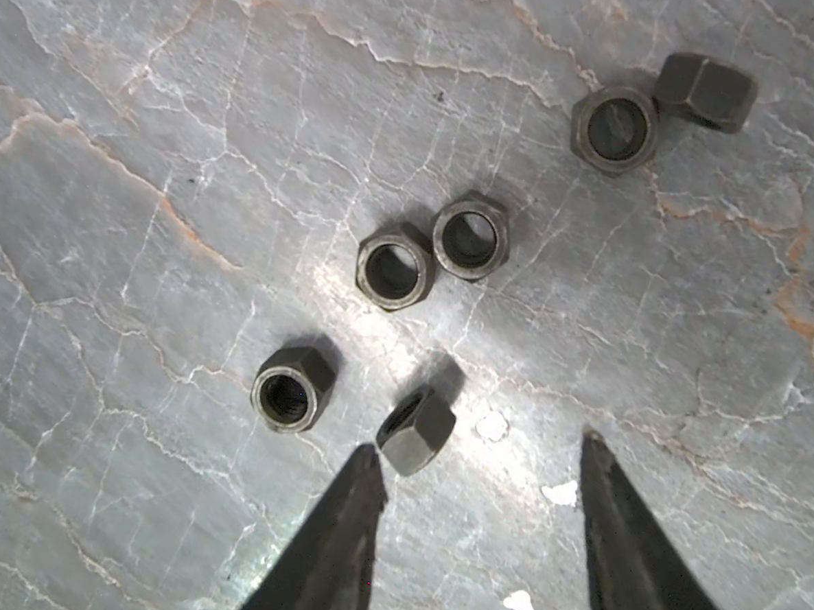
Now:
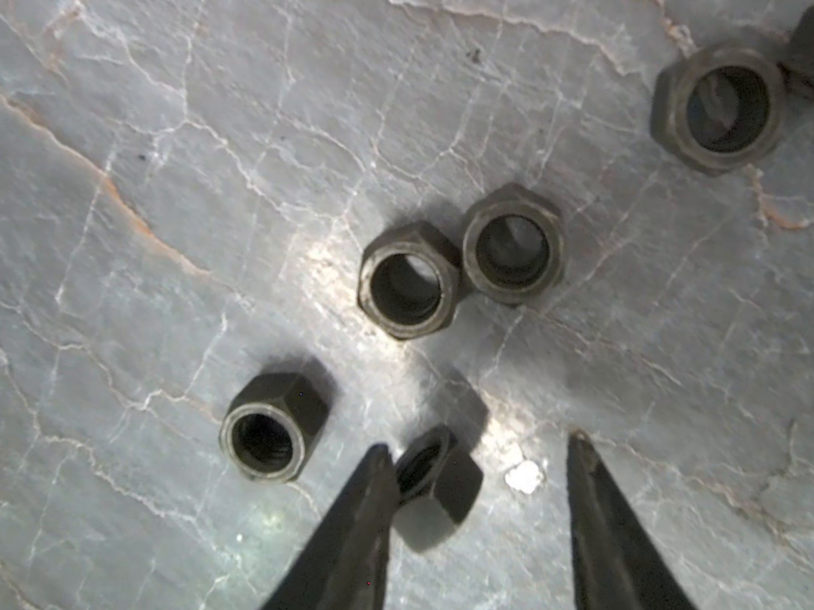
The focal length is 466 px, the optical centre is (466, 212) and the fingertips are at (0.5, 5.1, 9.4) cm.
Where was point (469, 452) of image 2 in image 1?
[448, 405]
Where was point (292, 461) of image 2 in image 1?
[307, 413]
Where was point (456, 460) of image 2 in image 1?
[433, 404]
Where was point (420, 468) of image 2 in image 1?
[406, 411]
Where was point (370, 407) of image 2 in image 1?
[368, 373]
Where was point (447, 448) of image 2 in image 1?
[427, 396]
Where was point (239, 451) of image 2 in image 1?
[265, 407]
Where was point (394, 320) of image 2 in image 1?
[384, 295]
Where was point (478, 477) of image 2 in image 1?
[452, 418]
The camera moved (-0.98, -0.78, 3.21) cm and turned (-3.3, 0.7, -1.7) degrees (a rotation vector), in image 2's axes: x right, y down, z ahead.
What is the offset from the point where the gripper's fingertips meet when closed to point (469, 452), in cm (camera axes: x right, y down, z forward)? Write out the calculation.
In image 1: (448, 405)
Lens distortion: small
Corrected for the turn = (448, 405) rotated by (3.3, -0.7, 1.7) degrees = (438, 374)
Shift in y = 374 − 452 = -78 px
Pixels from centre = 374 − 212 = 162 px
Depth = (focal length × move down − pixels from centre × move ahead) ÷ shift = (466 × (-0.78) − 162 × 3.21) ÷ (-78) = (-363.48 − 520.02) ÷ (-78) = -883.5 ÷ (-78) = 11.3 cm
Right of the camera ≈ 0.1 cm
Down from the camera ≈ 5.4 cm
From the fingertips = (right, down, depth) − fingertips = (0.1, 5.4, 11.3) − (0.5, 5.1, 9.4) = (-0.4, 0.3, 1.9) cm
If I closed now, would that point be between the fingertips? no
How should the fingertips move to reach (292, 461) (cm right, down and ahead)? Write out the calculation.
In image 1: (307, 413)
Lens distortion: small
Corrected for the turn = (307, 413) rotated by (3.3, -0.7, 1.7) degrees = (299, 378)
Shift in y = 378 − 461 = -83 px
Pixels from centre = 378 − 212 = 166 px
Depth = (focal length × move down − pixels from centre × move ahead) ÷ shift = (466 × (-0.78) − 166 × 3.21) ÷ (-83) = (-363.48 − 532.86) ÷ (-83) = -896.34 ÷ (-83) = 10.8 cm
Right of the camera ≈ -4.1 cm
Down from the camera ≈ 5.4 cm
From the fingertips = (right, down, depth) − fingertips = (-4.1, 5.4, 10.8) − (0.5, 5.1, 9.4) = (-4.6, 0.3, 1.4) cm
If I closed now, would that point be between the fingertips? maybe
